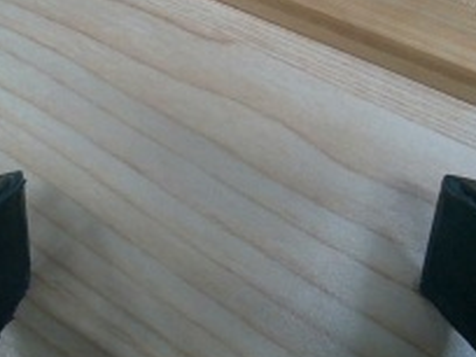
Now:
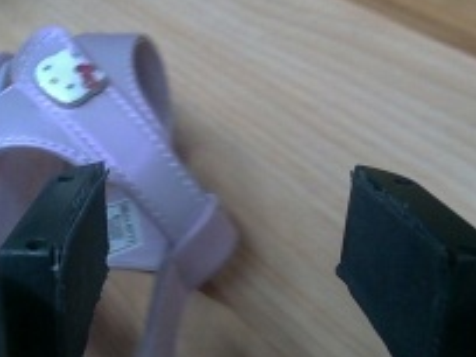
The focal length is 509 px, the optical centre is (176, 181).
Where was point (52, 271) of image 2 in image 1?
on the gripper
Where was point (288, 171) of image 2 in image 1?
out of view
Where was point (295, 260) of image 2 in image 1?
out of view
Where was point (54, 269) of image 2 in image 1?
on the gripper
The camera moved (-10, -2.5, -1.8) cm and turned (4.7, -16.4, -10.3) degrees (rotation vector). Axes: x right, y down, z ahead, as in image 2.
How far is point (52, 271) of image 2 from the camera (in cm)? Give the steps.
Match in image 1: it moves with the camera, so can't triangulate
Depth by eye ~ 6.8 cm
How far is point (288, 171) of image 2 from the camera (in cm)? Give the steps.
Match in image 1: out of view, so can't triangulate
Depth by eye ~ 17.0 cm
